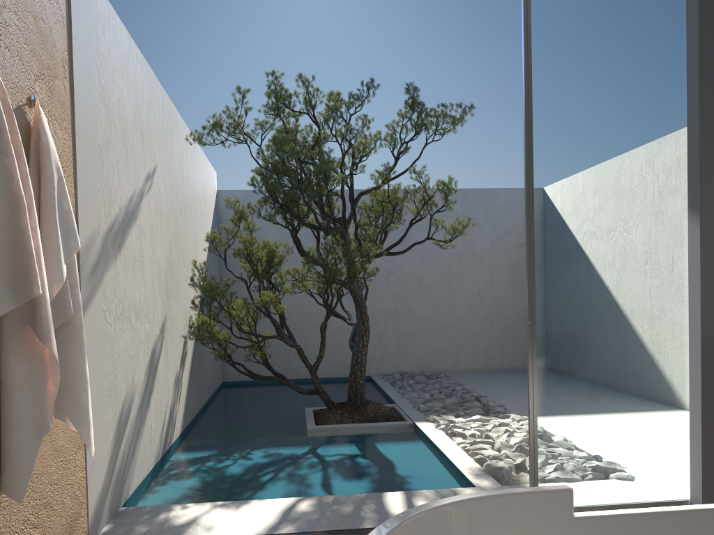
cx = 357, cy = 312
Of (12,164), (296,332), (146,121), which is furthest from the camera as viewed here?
(296,332)

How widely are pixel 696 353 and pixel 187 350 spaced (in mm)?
4415

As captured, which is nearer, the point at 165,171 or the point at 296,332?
the point at 165,171

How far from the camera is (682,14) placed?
3314 mm

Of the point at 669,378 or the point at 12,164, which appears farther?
the point at 669,378

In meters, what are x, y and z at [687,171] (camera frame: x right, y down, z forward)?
(1.78, -0.76, 3.32)

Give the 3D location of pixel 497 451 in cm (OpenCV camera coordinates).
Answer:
(107, 106, 470)

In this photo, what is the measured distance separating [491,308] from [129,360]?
21.0ft

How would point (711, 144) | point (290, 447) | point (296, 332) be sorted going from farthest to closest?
point (296, 332) → point (290, 447) → point (711, 144)

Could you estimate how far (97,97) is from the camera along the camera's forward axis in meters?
3.41

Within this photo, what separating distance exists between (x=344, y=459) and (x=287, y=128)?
288cm

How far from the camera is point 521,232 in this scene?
9.30 meters

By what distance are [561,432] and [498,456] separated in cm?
124

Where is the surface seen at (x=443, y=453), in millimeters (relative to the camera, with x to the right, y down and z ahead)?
(657, 1068, 4670)

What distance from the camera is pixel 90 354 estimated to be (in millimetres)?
3149

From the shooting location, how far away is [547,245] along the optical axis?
3.27 m

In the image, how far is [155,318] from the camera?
15.4 ft

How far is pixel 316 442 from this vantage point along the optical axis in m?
5.32

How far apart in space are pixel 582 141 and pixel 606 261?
2.15ft

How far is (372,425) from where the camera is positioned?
19.0 feet

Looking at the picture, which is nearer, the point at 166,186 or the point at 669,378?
the point at 669,378

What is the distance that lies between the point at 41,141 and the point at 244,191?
6.48 metres

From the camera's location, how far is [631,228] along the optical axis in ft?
10.9
